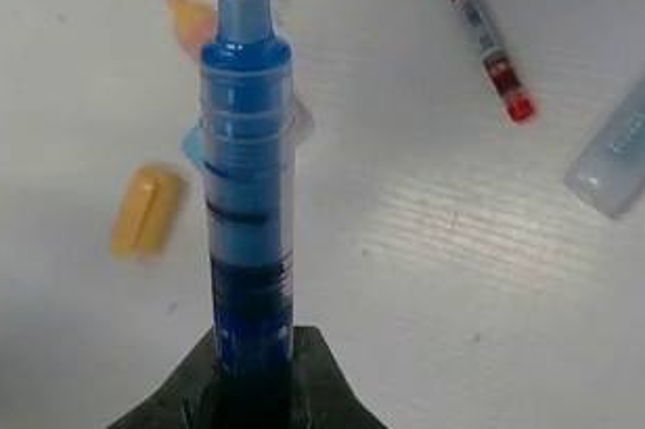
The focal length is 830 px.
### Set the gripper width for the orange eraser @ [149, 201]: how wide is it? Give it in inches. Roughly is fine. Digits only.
1

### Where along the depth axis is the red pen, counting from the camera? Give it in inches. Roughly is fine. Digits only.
13

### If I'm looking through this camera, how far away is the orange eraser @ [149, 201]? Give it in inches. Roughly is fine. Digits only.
15

